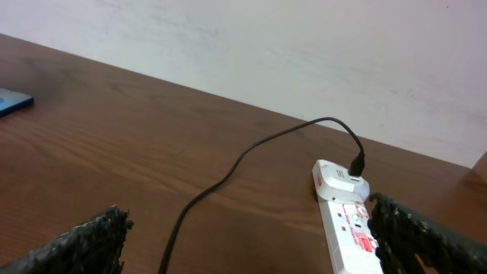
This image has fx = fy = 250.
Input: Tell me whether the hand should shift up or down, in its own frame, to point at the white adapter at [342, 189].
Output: down
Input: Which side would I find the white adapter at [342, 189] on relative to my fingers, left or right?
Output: right
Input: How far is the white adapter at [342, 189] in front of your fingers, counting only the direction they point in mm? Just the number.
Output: 198
